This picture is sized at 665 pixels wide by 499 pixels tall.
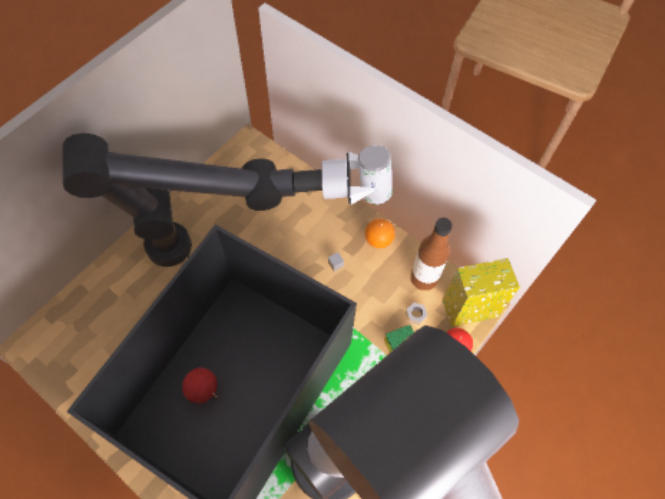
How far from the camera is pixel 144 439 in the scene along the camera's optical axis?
1106mm

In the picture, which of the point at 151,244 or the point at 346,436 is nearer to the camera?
the point at 346,436

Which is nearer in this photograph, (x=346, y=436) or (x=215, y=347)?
(x=346, y=436)

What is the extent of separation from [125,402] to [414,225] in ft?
2.62

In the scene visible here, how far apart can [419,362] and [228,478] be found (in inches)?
30.39

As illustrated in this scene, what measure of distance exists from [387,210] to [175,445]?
2.533 feet

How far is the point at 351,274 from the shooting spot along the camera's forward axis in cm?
127.7

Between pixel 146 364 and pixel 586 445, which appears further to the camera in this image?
pixel 586 445

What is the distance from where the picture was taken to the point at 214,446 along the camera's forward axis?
1102 mm

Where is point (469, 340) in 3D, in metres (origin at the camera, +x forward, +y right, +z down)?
(1.159, 0.268, 0.178)

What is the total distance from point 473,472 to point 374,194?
838 millimetres

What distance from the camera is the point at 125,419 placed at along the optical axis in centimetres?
111.5

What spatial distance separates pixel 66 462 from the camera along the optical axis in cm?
166.1

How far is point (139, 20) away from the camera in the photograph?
97.80 inches

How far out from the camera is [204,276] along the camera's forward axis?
1125 mm

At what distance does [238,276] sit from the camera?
1.23m

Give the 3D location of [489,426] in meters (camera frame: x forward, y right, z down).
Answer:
(0.419, 0.111, 0.125)
